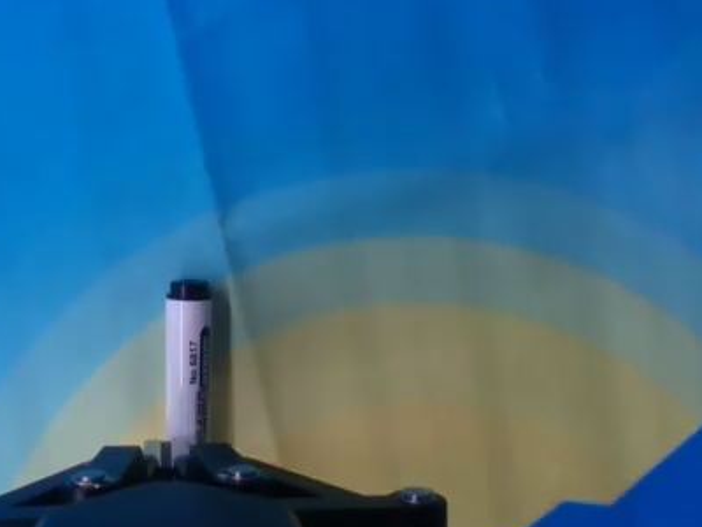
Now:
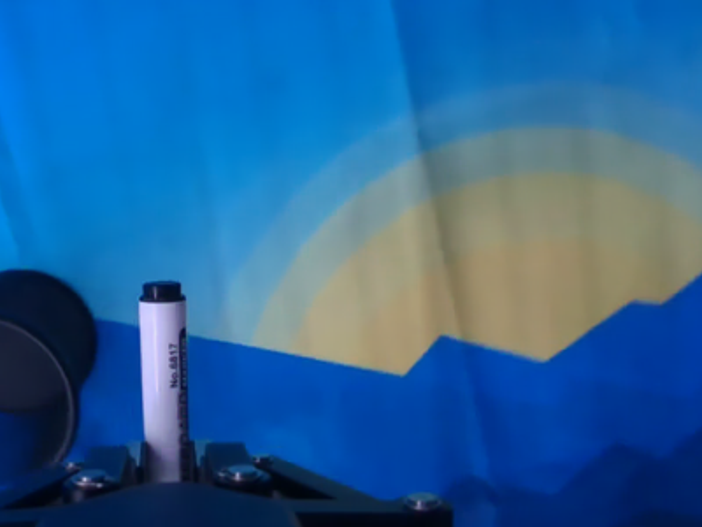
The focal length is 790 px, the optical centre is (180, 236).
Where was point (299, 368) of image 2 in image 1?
out of view
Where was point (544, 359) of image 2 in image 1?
out of view
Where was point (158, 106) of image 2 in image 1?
out of view
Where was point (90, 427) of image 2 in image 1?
out of view
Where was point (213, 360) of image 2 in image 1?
out of view
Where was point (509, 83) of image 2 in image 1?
[362, 176]
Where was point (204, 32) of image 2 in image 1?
out of view
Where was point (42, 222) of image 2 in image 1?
out of view
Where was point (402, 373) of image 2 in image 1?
out of view
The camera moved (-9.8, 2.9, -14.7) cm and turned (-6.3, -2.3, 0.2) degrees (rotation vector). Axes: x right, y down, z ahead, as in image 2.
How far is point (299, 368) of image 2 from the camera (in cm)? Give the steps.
In image 1: out of view, so can't triangulate
Estimated depth ≈ 44.3 cm
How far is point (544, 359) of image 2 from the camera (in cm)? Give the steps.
In image 1: out of view, so can't triangulate
Estimated depth ≈ 43.9 cm
